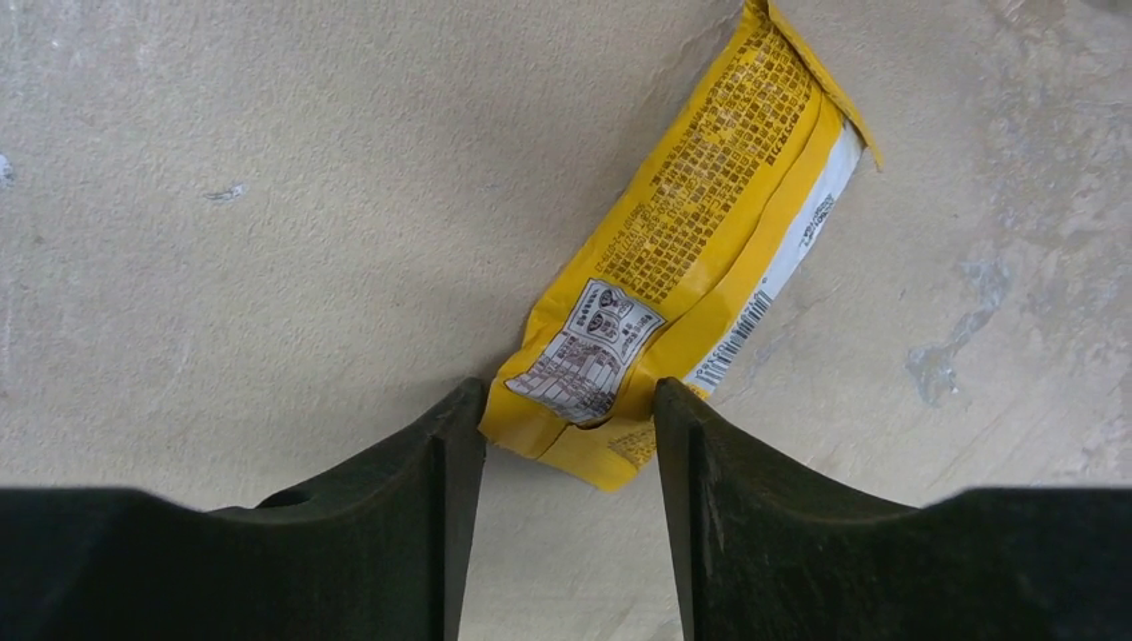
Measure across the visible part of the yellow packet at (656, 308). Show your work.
Actual size ≈ 11.8 cm
Edge pixels: (548, 465), (824, 66)
Size in pixels = √((824 − 548)² + (465 − 66)²) = 485 px
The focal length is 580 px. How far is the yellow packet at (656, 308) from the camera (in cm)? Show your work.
Distance = focal length × actual size ÷ size in pixels = 580 × 11.8 ÷ 485 = 14.1 cm
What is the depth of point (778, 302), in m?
0.180
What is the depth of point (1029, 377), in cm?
24.1
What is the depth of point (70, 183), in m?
0.109
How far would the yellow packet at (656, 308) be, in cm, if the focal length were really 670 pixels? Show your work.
Distance = focal length × actual size ÷ size in pixels = 670 × 11.8 ÷ 485 = 16.3 cm
